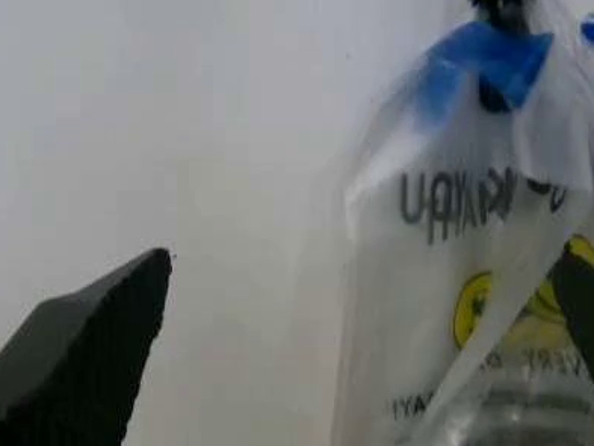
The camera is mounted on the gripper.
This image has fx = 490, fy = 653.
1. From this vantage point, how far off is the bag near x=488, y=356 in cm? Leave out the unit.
42.3
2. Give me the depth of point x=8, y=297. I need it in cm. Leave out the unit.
42.1
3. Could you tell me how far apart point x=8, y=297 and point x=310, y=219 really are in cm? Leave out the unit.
26.3
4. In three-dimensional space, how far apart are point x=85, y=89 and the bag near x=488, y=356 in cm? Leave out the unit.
38.4
